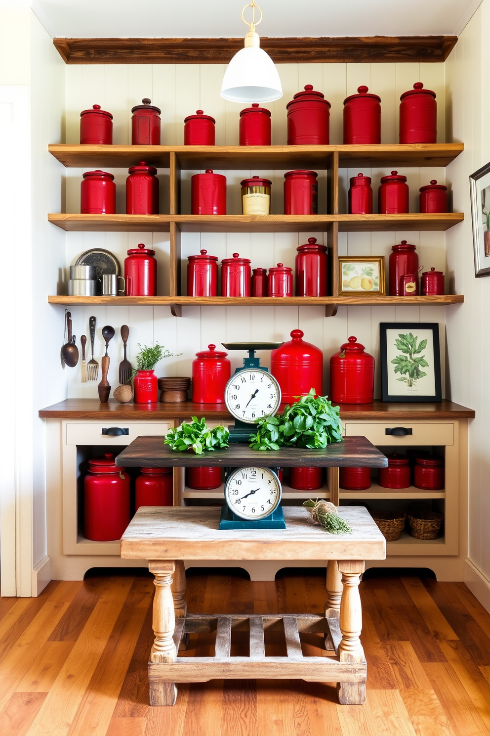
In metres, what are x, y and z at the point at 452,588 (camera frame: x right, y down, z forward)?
(1.02, 1.09, 2.94)

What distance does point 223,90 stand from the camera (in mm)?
1983

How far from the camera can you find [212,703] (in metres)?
2.03

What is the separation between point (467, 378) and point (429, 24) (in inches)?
72.7

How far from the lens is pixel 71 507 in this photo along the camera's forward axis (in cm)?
301

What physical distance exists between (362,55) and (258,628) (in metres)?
3.01

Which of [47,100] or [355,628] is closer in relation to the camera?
[355,628]

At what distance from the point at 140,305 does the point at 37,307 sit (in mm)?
669

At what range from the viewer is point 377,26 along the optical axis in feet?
10.3

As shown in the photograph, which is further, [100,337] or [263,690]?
[100,337]

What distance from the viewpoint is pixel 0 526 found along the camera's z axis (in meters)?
2.84

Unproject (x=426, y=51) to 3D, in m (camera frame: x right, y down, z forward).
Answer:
(1.01, -1.76, 3.32)

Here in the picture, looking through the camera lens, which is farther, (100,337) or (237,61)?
(100,337)

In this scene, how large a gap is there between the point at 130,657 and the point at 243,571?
95cm

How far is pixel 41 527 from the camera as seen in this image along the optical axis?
2.97 metres

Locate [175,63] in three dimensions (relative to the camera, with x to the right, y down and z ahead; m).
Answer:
(-0.39, -1.73, 3.39)

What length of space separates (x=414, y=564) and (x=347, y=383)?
3.24 ft

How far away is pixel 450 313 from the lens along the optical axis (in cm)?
332

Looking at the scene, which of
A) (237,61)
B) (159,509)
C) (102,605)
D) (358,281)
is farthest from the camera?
(358,281)

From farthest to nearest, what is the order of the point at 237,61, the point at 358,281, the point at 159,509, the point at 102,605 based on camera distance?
the point at 358,281, the point at 102,605, the point at 159,509, the point at 237,61

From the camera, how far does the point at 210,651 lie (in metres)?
2.33

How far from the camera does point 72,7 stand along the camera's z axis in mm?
2922

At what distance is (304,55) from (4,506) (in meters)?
2.86
